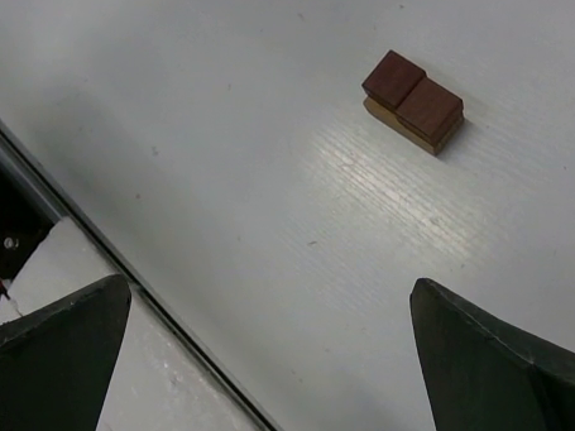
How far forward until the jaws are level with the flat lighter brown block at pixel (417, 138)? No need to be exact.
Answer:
About 17 centimetres
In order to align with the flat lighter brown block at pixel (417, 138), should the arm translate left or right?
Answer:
Right
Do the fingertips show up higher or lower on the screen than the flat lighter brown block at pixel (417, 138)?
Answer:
Lower
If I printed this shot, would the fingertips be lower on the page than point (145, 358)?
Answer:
No
